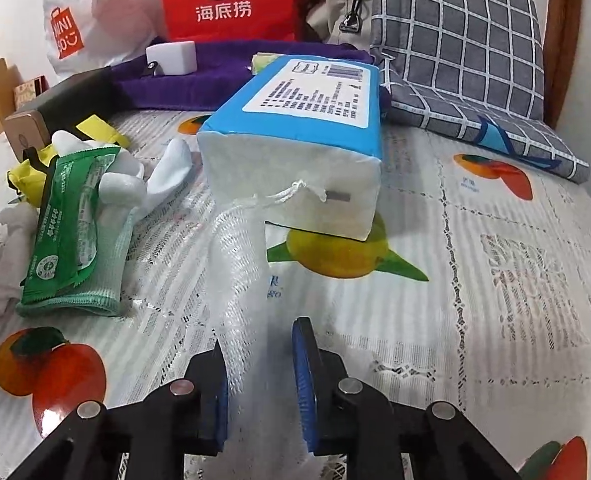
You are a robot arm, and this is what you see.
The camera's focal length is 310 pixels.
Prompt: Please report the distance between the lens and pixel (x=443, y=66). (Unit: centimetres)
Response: around 32.1 cm

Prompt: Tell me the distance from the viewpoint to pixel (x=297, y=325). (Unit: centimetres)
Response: around 11.2 cm

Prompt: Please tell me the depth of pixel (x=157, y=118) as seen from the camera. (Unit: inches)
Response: around 11.0 in

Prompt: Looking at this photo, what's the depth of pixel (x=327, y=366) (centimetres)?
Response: around 8.5 cm

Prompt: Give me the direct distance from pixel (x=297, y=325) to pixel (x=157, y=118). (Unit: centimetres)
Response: around 27.2 cm

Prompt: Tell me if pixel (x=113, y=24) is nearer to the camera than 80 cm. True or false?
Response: true

